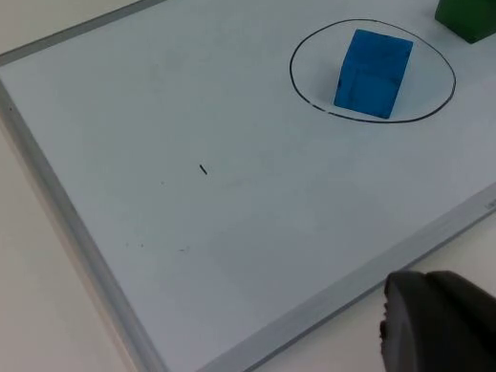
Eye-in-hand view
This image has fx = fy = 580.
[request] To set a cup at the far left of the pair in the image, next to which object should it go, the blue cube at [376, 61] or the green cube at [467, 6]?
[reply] the blue cube
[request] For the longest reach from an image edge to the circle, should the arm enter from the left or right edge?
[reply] left
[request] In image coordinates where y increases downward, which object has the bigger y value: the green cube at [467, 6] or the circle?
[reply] the circle
